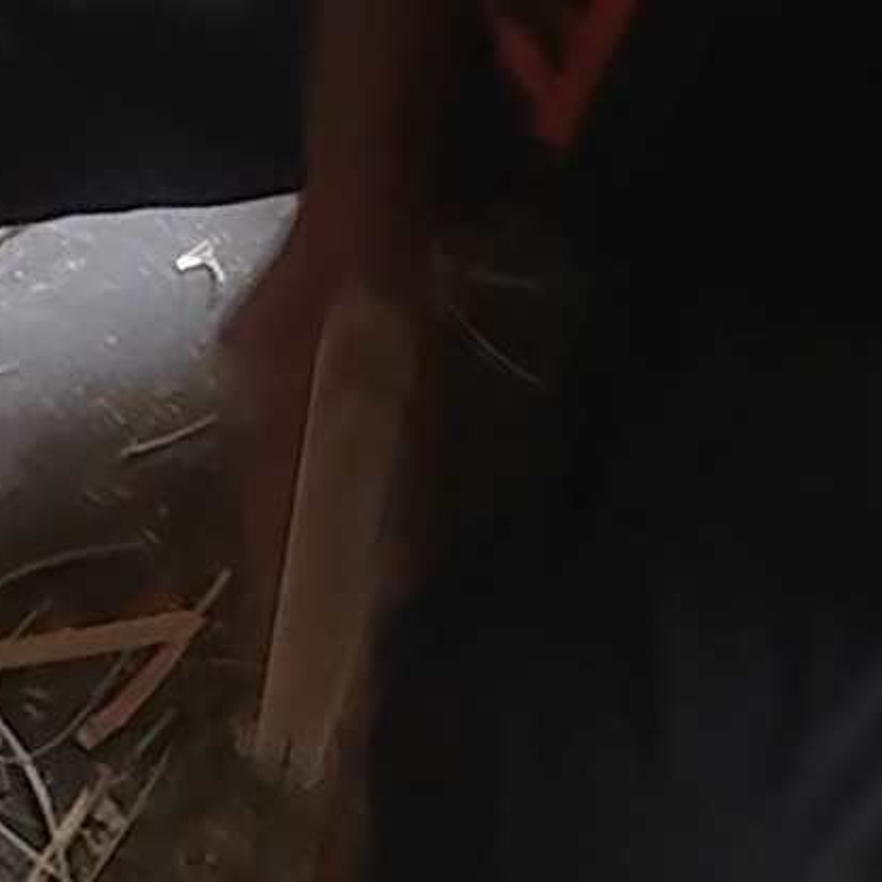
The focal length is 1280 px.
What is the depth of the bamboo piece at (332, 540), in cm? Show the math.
Endpoints: (379, 298), (297, 785)
Real size ≈ 13.2 cm
Size in the image = √((379 − 297)² + (785 − 298)²) = 494 px
Depth = focal length × real size / size in the image = 1280 × 13.2 / 494 = 34.2 cm
